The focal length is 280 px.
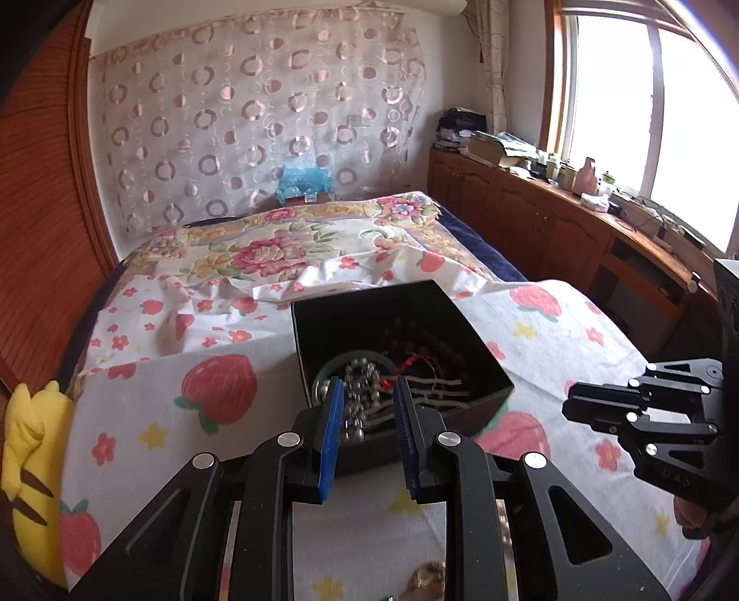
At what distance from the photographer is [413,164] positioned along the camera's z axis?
76.45 inches

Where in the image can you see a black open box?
(481, 351)

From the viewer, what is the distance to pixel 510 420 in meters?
0.203

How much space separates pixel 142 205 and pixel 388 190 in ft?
6.001

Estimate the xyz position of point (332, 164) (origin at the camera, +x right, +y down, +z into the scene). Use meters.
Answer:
(-0.256, -1.048, 1.785)

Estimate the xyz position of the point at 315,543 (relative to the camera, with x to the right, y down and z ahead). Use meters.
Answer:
(-0.033, 0.143, 0.132)

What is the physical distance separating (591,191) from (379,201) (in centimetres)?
115.6

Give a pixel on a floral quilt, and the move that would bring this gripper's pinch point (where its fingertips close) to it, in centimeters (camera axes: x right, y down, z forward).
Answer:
(277, 240), offset (-35.4, -32.0, 90.6)

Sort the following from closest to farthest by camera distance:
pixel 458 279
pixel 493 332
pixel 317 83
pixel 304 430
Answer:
pixel 304 430 → pixel 493 332 → pixel 458 279 → pixel 317 83

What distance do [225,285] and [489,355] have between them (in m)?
0.790

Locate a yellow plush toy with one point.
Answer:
(28, 462)

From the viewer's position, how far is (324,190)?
5.778ft

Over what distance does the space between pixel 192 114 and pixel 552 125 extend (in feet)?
7.539

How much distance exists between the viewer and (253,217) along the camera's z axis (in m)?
1.172

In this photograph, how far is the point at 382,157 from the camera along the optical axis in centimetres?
182.7

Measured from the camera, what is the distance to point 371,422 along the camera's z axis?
0.185 m

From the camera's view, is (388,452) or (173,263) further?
(173,263)

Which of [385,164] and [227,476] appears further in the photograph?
[385,164]

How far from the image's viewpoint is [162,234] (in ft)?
3.323

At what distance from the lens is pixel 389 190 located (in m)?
2.002

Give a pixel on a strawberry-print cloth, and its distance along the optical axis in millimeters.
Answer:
(185,444), 173 millimeters
